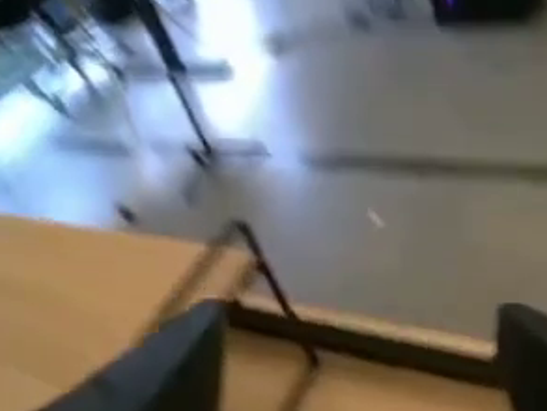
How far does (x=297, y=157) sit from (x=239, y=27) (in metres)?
1.674

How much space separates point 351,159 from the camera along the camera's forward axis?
2331 mm

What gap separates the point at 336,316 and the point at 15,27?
89.83 inches

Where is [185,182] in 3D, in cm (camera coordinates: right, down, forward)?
(-36.5, -9.8, 260.3)

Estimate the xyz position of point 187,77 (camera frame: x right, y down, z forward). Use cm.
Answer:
(-48.0, -72.6, 350.6)

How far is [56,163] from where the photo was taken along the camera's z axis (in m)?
3.177

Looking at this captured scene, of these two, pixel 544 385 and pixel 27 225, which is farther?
pixel 27 225

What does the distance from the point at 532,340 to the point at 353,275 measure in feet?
5.806

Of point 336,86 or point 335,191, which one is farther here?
point 336,86

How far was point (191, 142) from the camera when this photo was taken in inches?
112.45

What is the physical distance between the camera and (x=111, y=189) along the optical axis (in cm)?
276.8

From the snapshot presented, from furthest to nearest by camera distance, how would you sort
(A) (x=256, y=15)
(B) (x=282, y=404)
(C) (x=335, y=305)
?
(A) (x=256, y=15)
(C) (x=335, y=305)
(B) (x=282, y=404)

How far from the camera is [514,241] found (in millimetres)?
1717

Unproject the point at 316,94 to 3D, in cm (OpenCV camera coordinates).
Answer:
(20.6, -51.8, 283.5)

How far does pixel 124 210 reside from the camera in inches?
101.67

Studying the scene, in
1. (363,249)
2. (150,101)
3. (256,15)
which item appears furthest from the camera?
(256,15)

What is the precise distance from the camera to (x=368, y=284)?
5.860ft

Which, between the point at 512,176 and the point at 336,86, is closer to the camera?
the point at 512,176

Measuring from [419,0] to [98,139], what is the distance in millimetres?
1867

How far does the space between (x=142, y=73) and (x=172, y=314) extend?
3517 millimetres

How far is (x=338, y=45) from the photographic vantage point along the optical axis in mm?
3154

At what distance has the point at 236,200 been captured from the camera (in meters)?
2.362

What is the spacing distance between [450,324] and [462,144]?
32.55 inches
